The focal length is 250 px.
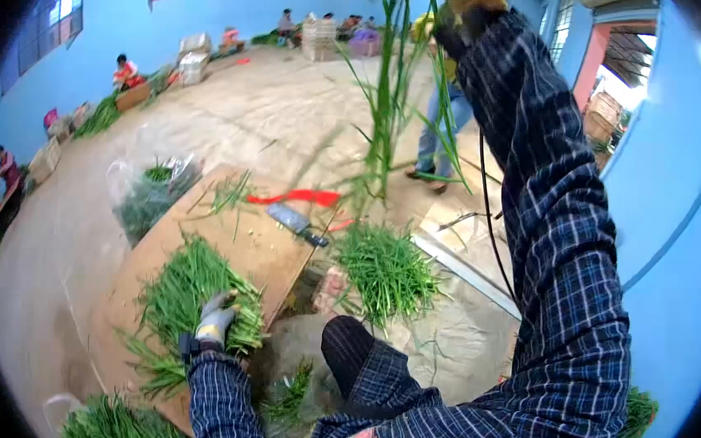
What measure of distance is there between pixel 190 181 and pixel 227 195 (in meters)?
0.428

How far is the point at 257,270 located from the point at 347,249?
1.879 feet

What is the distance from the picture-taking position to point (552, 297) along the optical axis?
5.42 inches

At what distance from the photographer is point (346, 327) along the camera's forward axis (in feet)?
1.681

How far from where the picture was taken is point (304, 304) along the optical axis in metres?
1.017

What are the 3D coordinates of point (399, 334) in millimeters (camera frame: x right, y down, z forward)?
(202, 478, 955)

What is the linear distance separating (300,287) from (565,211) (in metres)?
1.061

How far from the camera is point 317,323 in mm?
818

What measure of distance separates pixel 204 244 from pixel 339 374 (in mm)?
553

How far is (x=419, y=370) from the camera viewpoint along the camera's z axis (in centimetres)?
84.6

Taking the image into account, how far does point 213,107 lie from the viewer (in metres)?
2.463

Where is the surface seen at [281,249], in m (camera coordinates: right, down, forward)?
(-0.210, 0.094, 0.749)

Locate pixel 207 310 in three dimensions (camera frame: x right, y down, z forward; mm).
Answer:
(-333, 212, 490)

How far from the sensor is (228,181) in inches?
37.13

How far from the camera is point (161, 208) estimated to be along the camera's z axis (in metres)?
0.901

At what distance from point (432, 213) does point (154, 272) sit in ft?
4.587

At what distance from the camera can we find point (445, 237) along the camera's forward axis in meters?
1.343
